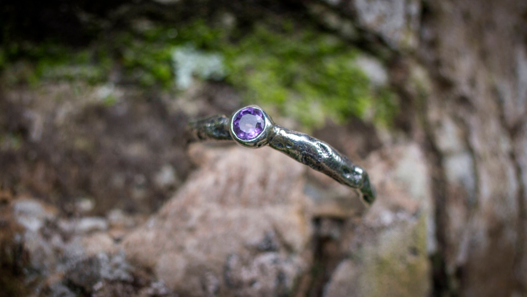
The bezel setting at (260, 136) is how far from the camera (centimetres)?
3.7 cm
